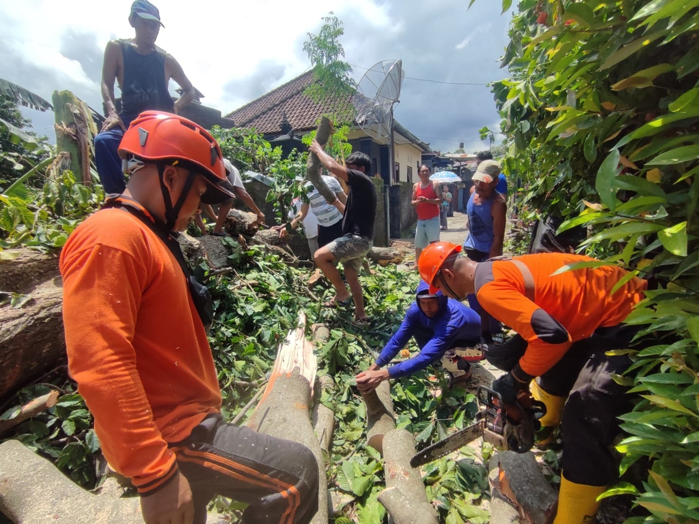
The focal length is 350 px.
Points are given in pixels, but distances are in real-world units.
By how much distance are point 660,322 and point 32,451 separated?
11.0 ft

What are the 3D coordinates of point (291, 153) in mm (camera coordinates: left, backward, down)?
(1567, -9404, -2939)

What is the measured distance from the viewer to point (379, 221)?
11.1m

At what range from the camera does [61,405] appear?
244cm

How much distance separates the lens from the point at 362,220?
15.0 feet

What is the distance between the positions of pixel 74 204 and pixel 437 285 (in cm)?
383

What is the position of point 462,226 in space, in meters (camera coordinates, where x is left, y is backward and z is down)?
(-5.80, -18.23, -1.86)

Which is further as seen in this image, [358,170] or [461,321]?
[358,170]

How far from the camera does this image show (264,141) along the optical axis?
9.40 meters

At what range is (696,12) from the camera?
3.41ft

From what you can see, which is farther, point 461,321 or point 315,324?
point 315,324

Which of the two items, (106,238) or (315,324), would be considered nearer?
(106,238)

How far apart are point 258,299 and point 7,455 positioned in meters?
2.46

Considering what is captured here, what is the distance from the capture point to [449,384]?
336cm

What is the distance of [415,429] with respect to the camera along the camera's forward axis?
2.91 m

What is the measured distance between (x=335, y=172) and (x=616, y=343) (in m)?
3.21

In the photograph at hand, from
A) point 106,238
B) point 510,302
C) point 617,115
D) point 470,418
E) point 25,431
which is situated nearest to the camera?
point 106,238

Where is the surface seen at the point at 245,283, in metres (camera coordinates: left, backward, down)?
(1.32, -4.44, 0.27)

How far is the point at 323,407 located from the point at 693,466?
245 centimetres

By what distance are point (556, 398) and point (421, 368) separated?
3.26 feet

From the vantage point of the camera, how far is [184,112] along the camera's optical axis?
1243cm

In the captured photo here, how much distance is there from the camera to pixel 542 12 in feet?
6.61

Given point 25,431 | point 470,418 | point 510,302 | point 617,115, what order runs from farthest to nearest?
point 470,418 > point 25,431 > point 510,302 > point 617,115
